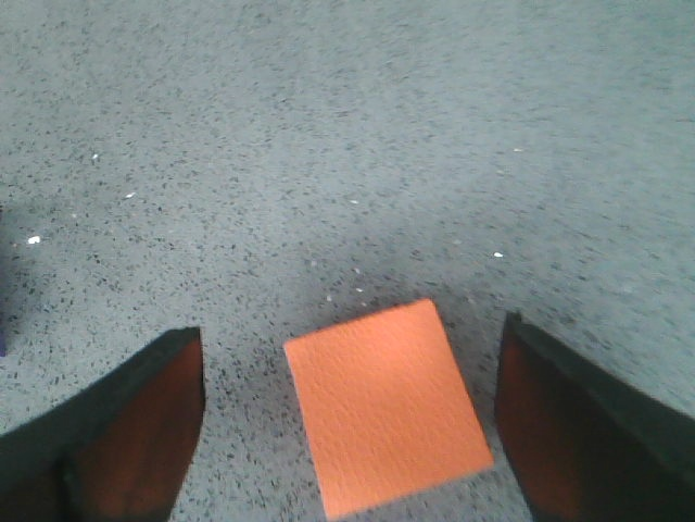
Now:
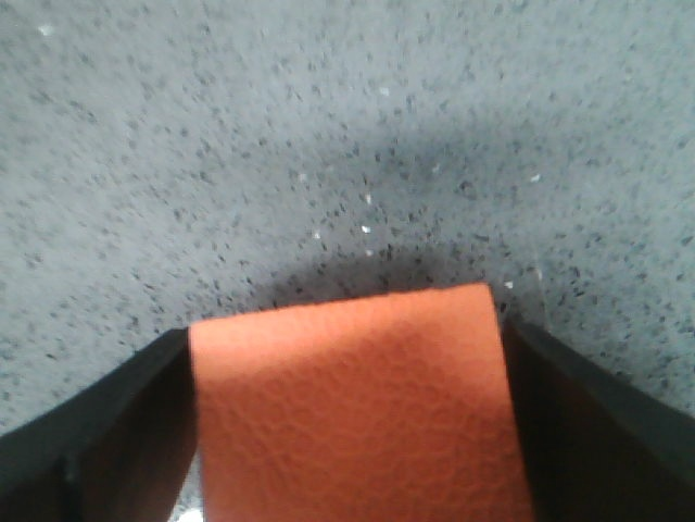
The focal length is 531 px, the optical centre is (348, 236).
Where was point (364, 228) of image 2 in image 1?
[358, 289]
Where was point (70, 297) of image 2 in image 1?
hidden
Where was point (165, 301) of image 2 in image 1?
[241, 356]
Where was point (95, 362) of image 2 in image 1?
hidden
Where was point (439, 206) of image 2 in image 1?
[401, 267]
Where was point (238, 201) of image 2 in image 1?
[275, 285]
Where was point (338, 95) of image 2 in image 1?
[326, 208]
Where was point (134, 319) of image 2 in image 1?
[222, 370]
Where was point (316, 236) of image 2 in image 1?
[329, 299]
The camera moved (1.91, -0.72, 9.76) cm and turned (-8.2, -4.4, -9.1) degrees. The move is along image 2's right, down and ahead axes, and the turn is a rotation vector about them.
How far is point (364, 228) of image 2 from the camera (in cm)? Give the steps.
Same point in image 1: (358, 289)
Lens distortion: small
With the camera's turn undone = (358, 289) rotated by (8.2, 4.4, 9.1) degrees = (396, 217)
Disparity in x = 396 - 364 = 32 px
Pixels from centre = 396 - 348 = 48 px
Depth = (focal length · move right - pixels from centre · move ahead) / disparity = (531 · 1.91 - 48 · 9.76) / 32 = (1014.21 - 468.48) / 32 = 545.73 / 32 = 17.1 cm
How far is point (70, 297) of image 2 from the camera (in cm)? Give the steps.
Same point in image 1: hidden, so can't triangulate
Depth by eye ≈ 16.3 cm
